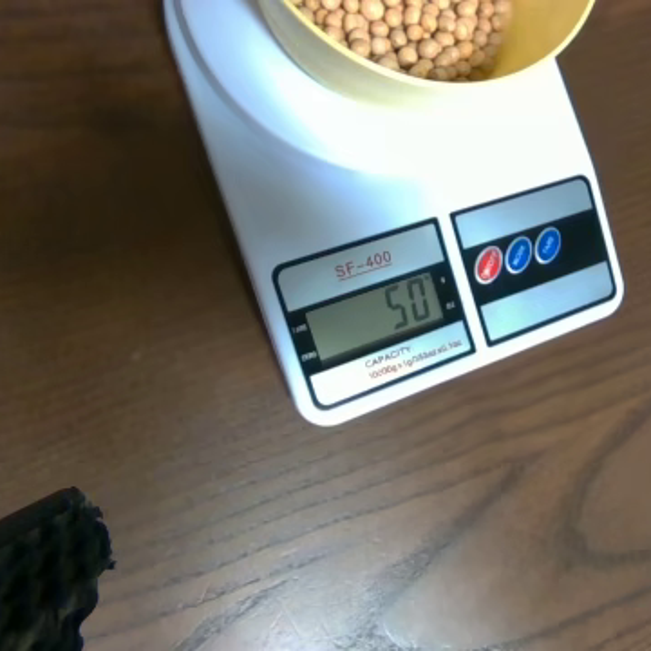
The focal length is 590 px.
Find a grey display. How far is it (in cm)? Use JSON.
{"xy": [391, 310], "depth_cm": 22.2}
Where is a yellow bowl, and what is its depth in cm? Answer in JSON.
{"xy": [315, 46], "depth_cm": 16.5}
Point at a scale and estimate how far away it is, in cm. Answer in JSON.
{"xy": [418, 216], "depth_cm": 22.5}
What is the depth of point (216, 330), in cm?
22.1
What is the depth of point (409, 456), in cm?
23.8
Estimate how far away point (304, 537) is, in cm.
22.3
